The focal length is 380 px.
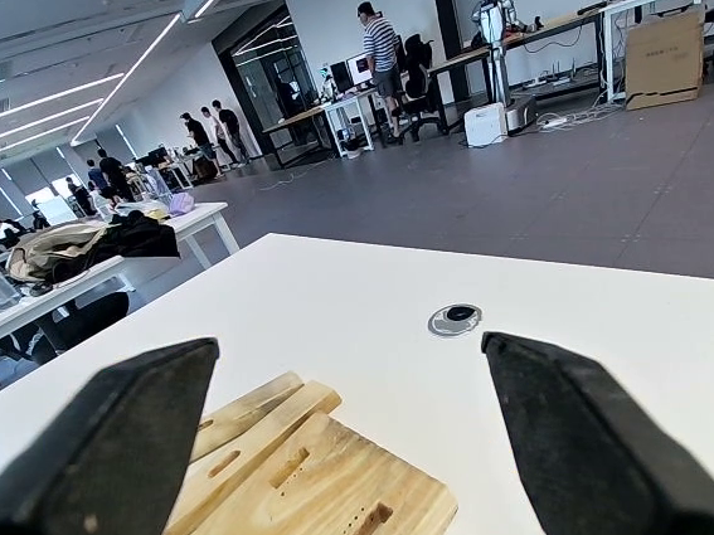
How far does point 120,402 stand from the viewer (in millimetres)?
62

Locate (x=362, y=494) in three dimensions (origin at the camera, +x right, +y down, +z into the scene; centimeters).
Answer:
(0.3, 13.9, 22.3)

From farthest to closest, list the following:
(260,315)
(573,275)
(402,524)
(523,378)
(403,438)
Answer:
(260,315) > (573,275) > (403,438) > (402,524) > (523,378)

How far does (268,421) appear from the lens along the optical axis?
1.030 ft

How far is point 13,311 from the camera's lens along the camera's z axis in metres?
1.18

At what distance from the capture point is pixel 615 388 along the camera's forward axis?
0.06 metres

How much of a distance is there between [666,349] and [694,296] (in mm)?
66

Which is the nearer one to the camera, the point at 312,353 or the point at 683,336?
the point at 683,336

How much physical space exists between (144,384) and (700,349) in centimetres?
36.2

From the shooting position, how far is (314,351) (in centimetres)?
45.5

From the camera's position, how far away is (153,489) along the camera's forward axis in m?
0.07

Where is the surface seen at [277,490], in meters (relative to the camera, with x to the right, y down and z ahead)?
(-0.053, 0.149, 0.243)

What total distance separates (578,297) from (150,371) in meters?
0.39

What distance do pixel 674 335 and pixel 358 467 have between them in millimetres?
267

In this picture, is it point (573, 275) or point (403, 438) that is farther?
point (573, 275)

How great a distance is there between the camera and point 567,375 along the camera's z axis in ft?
0.21

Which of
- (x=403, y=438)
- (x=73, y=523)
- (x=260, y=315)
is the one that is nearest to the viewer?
(x=73, y=523)

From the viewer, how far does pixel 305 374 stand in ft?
1.39

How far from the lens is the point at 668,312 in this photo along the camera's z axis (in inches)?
12.41

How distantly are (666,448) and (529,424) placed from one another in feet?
0.09

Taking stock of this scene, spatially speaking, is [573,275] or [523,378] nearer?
[523,378]

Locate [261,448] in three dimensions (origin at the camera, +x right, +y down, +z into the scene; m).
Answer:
(-0.073, 0.138, 0.279)

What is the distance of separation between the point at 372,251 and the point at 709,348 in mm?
445
